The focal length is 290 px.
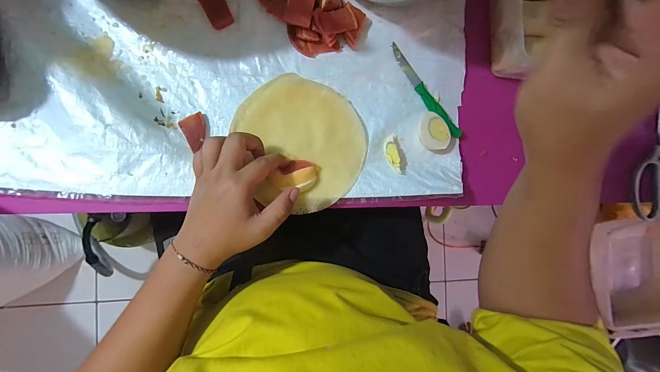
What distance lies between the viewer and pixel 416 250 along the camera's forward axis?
17.09 inches

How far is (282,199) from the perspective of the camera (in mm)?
310

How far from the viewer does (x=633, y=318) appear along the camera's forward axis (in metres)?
1.03

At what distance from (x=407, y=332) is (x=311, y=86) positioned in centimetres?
30.0

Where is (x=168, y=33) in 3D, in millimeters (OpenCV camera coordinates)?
(-196, -184, 349)

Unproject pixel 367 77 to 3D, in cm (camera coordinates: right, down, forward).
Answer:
(5.0, -14.5, 38.4)

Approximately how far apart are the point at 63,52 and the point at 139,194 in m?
0.18

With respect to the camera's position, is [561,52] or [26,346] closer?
[561,52]

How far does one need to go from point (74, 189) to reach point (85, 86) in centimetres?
12.1

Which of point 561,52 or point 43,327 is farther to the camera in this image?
point 43,327

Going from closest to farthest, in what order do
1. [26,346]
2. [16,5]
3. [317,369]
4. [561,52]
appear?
[561,52]
[317,369]
[16,5]
[26,346]

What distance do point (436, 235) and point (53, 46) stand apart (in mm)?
1102

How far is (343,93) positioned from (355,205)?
0.15 meters

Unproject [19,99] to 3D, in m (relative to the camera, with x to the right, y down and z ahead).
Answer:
(-0.358, -0.099, 0.331)

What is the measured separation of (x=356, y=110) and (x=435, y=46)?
5.43 inches

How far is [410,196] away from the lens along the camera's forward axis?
367 mm

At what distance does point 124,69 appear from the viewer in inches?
13.68

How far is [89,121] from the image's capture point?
0.33m

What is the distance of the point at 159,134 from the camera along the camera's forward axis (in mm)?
349

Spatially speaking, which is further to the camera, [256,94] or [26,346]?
[26,346]

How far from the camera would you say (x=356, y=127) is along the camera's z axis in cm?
37.9

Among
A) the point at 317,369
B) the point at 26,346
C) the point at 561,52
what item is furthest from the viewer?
the point at 26,346

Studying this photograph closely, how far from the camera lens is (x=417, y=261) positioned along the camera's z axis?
1.417 ft
